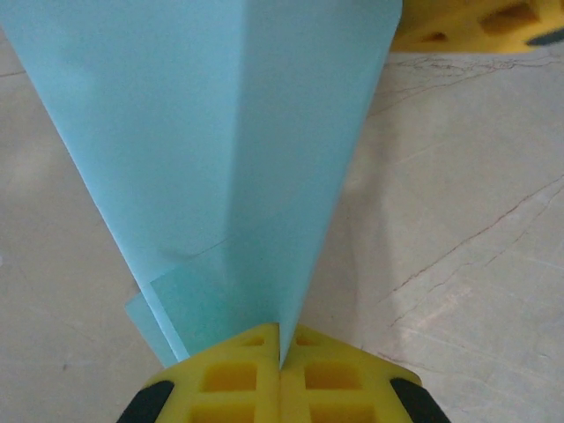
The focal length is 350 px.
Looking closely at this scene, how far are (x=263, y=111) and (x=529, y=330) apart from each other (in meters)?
0.103

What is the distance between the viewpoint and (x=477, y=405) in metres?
0.099

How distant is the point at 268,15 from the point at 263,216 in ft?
0.212

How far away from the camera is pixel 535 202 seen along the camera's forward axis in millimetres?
109

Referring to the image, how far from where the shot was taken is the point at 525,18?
0.226ft

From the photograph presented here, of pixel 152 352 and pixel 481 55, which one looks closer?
pixel 152 352

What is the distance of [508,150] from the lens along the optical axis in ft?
0.365

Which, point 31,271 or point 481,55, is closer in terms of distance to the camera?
point 31,271

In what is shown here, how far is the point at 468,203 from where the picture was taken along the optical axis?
107 millimetres

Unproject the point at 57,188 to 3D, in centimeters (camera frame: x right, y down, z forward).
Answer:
(-6.3, -0.7, 9.8)

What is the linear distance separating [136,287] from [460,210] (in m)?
0.099

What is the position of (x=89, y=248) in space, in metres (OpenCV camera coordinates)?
(-0.053, 0.010, 0.096)

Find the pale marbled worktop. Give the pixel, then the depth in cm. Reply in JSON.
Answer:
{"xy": [476, 265], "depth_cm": 10.5}

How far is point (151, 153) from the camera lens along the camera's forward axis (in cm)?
9.9

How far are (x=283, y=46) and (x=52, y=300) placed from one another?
3.94 inches

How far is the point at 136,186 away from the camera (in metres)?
0.097

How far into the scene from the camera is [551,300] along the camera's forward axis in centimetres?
10.5
